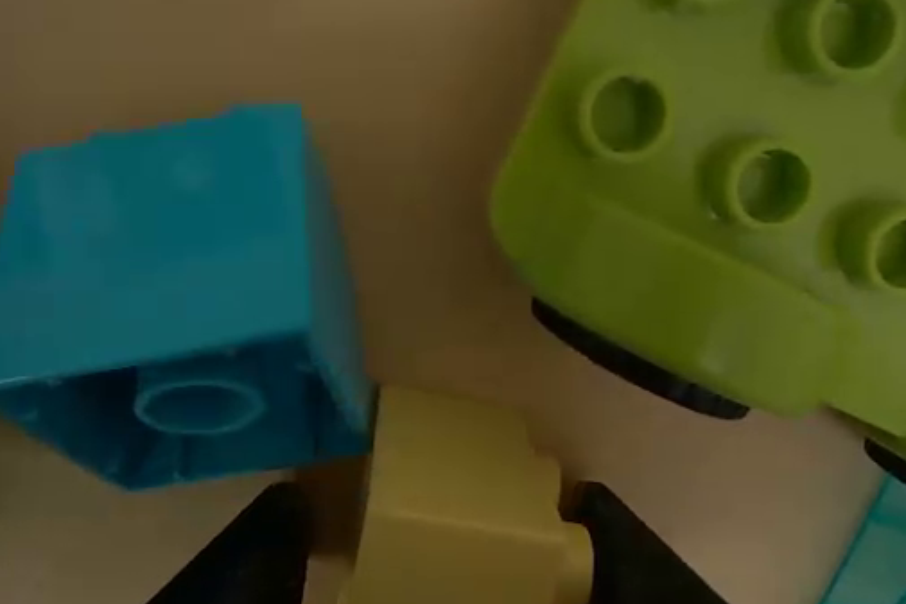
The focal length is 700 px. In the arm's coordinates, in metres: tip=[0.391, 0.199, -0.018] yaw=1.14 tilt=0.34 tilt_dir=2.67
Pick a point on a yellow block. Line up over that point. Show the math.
Yellow block: at (453, 567)
Where the gripper would land: (435, 522)
Error right in the image ≈ 0.002 m
Error up in the image ≈ 0.006 m (measured parallel to the ground, though from here the point appears below the landing spot)
Image right, in the arm's axes = (cos(yaw), sin(yaw)) = (cos(1.14), sin(1.14)) = (0.418, 0.909)
Image up, in the arm's axes = (-sin(yaw), cos(yaw)) = (-0.909, 0.418)
Move = error right × image right + error up × image up = 0.002 × (0.418, 0.909) + 0.006 × (-0.909, 0.418) = (-0.005, 0.004) m
New position = tip + move = (0.391, 0.199) + (-0.005, 0.004) = (0.386, 0.203) m
Length of the move = √((-0.005)² + 0.004²) = 0.006 m
Already lined up (within 0.02 m)? 0.006 < 0.02, so yes
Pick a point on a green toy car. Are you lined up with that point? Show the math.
Green toy car: at (740, 174)
Where the gripper would land: (435, 522)
Error right in the image ≈ 0.029 m
Error up in the image ≈ 0.046 m
Image right, in the arm's axes = (cos(yaw), sin(yaw)) = (cos(1.14), sin(1.14)) = (0.418, 0.909)
Image up, in the arm's axes = (-sin(yaw), cos(yaw)) = (-0.909, 0.418)
Move = error right × image right + error up × image up = 0.029 × (0.418, 0.909) + 0.046 × (-0.909, 0.418) = (-0.030, 0.046) m
New position = tip + move = (0.391, 0.199) + (-0.030, 0.046) = (0.361, 0.245) m
Length of the move = √((-0.030)² + 0.046²) = 0.055 m
Lined up (within 0.02 m)? 0.055 ≥ 0.02, so no
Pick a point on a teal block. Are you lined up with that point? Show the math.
Teal block: at (176, 282)
Where the gripper would land: (435, 522)
Error right in the image ≈ -0.024 m
Error up in the image ≈ 0.036 m
Image right, in the arm's axes = (cos(yaw), sin(yaw)) = (cos(1.14), sin(1.14)) = (0.418, 0.909)
Image up, in the arm's axes = (-sin(yaw), cos(yaw)) = (-0.909, 0.418)
Move = error right × image right + error up × image up = -0.024 × (0.418, 0.909) + 0.036 × (-0.909, 0.418) = (-0.043, -0.007) m
New position = tip + move = (0.391, 0.199) + (-0.043, -0.007) = (0.348, 0.192) m
Length of the move = √((-0.043)² + (-0.007)²) = 0.044 m
Lined up (within 0.02 m)? 0.044 ≥ 0.02, so no
